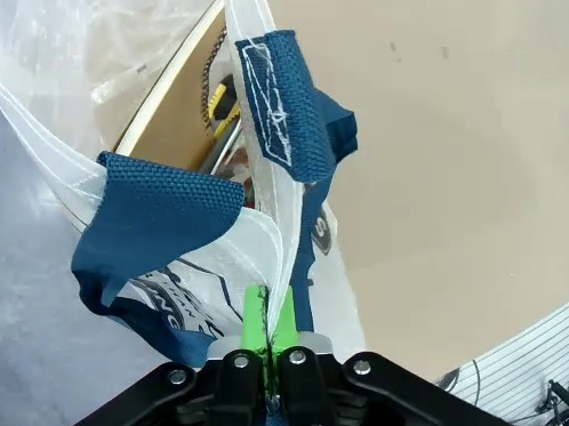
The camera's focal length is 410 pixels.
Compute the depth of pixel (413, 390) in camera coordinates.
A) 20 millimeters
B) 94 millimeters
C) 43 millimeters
B
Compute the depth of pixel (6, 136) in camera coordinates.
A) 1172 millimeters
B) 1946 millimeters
A
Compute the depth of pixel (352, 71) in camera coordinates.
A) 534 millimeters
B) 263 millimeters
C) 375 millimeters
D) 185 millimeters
C
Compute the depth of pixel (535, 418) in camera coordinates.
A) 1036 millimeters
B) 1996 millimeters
A
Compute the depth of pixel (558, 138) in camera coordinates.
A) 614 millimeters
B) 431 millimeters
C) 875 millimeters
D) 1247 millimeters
B
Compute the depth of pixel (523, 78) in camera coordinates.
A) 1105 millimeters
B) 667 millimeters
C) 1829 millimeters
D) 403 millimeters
D
